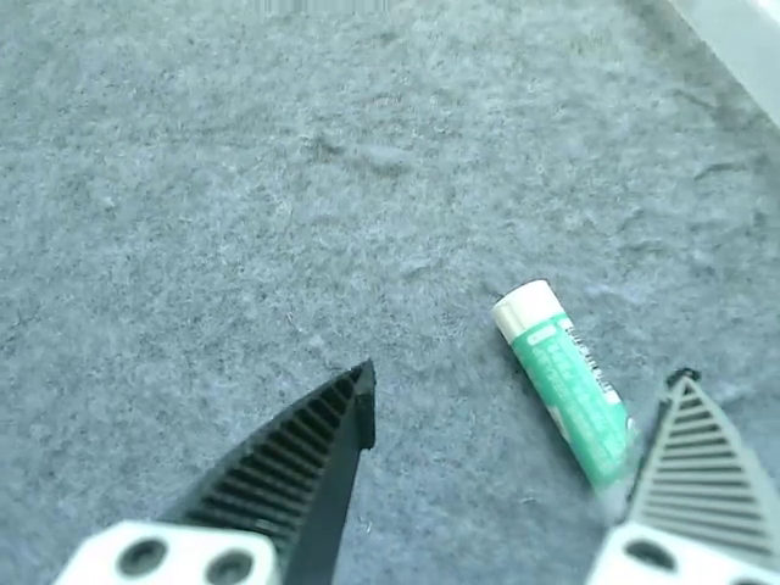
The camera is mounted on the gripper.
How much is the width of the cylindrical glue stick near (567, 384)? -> 0.7 in.
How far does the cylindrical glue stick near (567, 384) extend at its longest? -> 2.3 in.
